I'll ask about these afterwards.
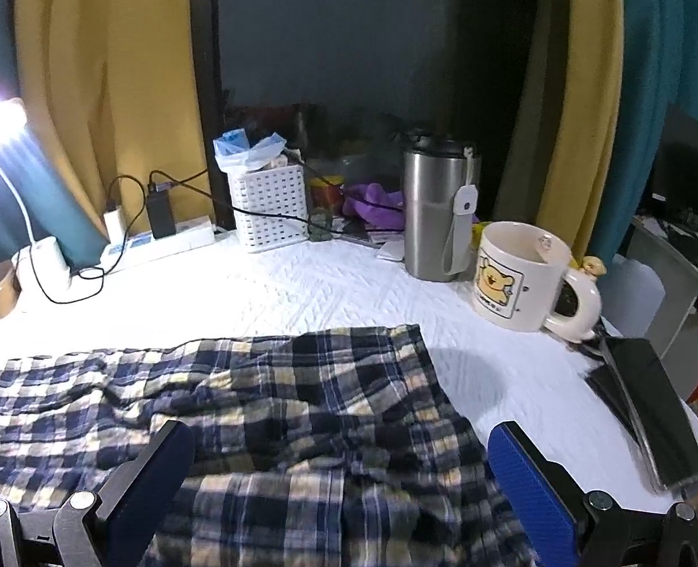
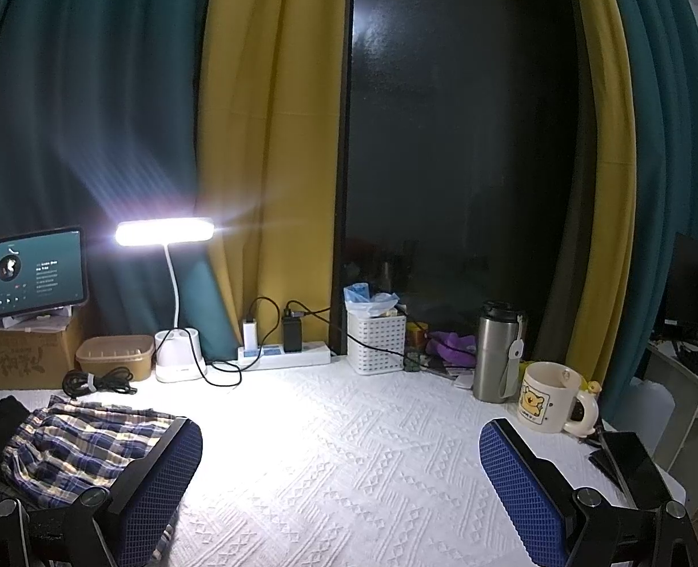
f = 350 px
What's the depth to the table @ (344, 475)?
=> 39 cm
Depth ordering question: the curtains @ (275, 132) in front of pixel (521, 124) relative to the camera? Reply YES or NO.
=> YES
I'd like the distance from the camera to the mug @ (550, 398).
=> 44 cm
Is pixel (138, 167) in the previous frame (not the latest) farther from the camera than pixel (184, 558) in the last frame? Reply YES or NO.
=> YES
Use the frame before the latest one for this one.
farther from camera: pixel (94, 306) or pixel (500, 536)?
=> pixel (94, 306)
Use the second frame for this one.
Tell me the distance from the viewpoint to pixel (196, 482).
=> 35 cm
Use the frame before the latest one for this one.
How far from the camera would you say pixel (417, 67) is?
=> 55 cm
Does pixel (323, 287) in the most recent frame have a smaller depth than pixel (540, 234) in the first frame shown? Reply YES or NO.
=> NO
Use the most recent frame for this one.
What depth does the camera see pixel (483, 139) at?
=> 78 cm
